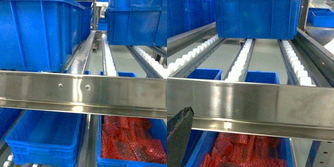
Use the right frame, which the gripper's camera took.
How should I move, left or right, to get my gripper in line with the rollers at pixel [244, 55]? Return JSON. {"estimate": "left"}
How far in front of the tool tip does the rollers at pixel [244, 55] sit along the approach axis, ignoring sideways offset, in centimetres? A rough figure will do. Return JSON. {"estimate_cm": 40}
